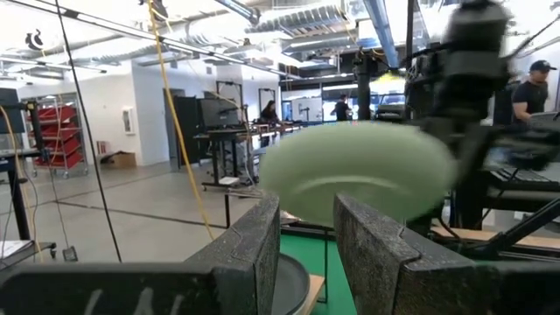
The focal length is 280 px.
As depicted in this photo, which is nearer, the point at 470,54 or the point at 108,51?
the point at 470,54

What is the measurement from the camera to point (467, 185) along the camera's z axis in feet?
2.955

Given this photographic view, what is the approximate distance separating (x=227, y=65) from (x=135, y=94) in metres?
2.113

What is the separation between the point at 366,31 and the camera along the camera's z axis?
491.4 centimetres

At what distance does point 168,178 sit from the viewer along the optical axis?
5428mm

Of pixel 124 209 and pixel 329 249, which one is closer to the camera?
pixel 329 249

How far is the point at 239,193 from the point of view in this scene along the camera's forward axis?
417.3 cm

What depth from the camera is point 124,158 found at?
6.257 m

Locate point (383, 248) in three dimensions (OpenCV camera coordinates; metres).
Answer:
(0.023, 0.020, 0.065)

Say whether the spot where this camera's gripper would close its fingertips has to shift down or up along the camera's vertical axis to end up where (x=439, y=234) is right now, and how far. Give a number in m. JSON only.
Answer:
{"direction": "down", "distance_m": 0.166}

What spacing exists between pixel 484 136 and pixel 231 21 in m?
5.049

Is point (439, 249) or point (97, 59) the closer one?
point (439, 249)

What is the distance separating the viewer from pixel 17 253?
7.865 feet

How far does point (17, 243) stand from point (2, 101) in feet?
4.270

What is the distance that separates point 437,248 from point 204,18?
5.305 meters

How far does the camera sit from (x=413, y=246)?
63mm

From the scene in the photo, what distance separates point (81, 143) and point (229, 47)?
362.1cm

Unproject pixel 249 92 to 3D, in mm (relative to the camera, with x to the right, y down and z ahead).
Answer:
(-667, -1399, 5829)

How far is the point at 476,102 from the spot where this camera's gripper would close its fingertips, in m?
0.300

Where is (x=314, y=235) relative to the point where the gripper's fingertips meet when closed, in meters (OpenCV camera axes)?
(0.076, 0.182, 0.644)

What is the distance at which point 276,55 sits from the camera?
5.659 meters

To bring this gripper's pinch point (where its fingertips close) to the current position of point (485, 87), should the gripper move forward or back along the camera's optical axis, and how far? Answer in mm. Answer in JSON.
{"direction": "forward", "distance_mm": 185}

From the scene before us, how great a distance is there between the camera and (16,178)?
231.2 centimetres

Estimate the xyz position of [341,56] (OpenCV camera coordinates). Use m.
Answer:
(1.188, -2.075, 5.643)

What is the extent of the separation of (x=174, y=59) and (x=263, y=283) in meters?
6.458

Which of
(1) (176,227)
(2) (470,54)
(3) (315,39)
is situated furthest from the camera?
(3) (315,39)

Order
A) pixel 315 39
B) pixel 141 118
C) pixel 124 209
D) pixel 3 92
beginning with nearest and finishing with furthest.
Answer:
pixel 3 92 < pixel 124 209 < pixel 315 39 < pixel 141 118
